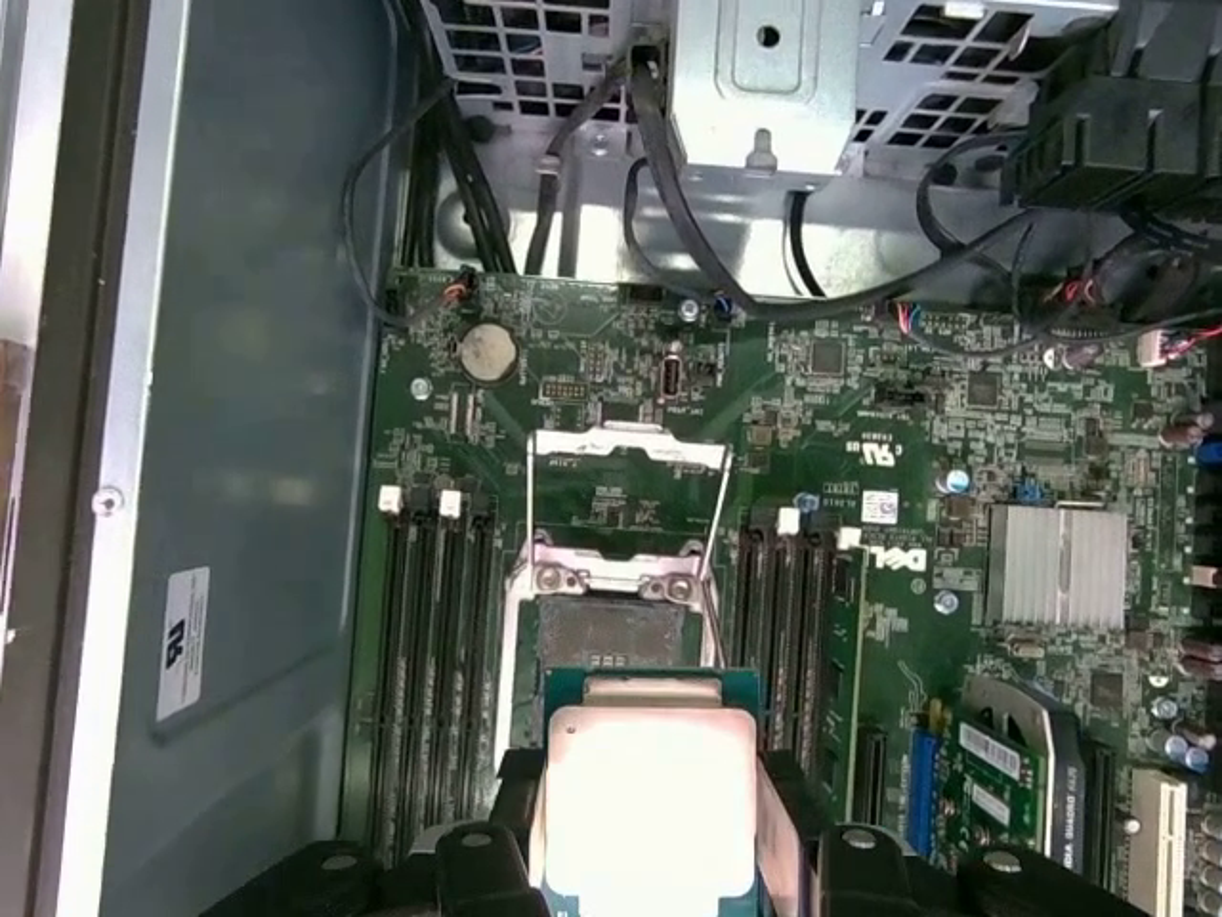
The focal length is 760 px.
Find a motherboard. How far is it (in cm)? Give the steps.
Position in the image: (625, 476)
Edge pixels: (359, 562), (1195, 620)
Size in pixels = √((1195 − 359)² + (620 − 562)²) = 838 px
True size ≈ 30.3 cm
Depth = focal length × true size / size in pixels = 760 × 30.3 / 838 = 27.5 cm
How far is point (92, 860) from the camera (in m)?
0.119
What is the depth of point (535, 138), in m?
0.294
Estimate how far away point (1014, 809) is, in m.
0.211
